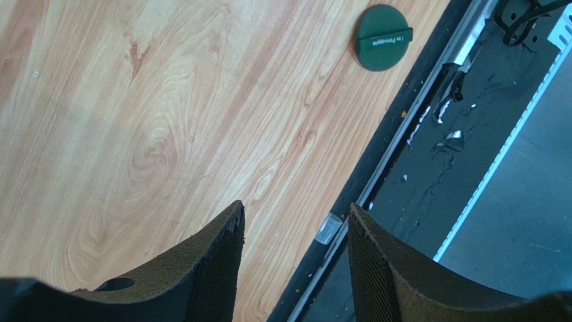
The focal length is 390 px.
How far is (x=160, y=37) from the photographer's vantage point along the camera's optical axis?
0.26 m

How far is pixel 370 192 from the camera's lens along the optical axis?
0.38 meters

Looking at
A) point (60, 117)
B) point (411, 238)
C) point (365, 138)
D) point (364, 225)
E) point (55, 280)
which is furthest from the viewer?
point (411, 238)

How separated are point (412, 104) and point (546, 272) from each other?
0.36 meters

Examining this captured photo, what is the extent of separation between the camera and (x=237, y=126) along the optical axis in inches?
11.99

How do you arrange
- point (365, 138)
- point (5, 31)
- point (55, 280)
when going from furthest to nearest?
point (365, 138) > point (55, 280) > point (5, 31)

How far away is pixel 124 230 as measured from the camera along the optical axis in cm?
30.0

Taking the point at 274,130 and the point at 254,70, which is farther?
the point at 274,130

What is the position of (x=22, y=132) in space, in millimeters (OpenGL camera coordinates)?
(-169, 18, -254)

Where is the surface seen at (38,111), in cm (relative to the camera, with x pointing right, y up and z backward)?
(-15.8, 3.2, -25.3)

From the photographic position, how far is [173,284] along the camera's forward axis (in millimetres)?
75

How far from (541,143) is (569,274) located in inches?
10.05

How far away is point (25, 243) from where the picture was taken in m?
0.28

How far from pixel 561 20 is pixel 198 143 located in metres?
0.38

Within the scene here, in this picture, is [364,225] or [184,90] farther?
[184,90]

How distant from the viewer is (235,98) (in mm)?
297

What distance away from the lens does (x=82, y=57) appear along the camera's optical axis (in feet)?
0.83

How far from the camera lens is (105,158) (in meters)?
0.28

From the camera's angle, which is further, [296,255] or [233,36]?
[296,255]

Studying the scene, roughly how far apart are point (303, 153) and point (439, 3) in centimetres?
17.4

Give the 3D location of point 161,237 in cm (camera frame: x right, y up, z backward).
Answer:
(-9.9, -6.1, -31.3)

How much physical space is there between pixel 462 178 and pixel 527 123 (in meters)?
0.10
